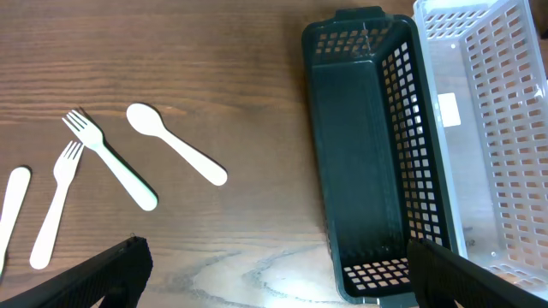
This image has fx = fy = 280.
<question>To open up space between the gripper and the black basket at (368, 154), which way should the gripper move sideways?</question>
<answer>Left</answer>
<question>Toward which side of the image, left or right, must the white basket at (488, 111) move to be horizontally centred?</question>
<answer>Left</answer>
<question>To reach the white spoon at (199, 162), does the white basket at (488, 111) need to go left or right, judging by the image?</question>
<answer>Left</answer>
<question>Which way in the image, up or down, should the robot move the white basket at (488, 111) to put it at the white spoon at (199, 162)?</question>
<answer>Down</answer>
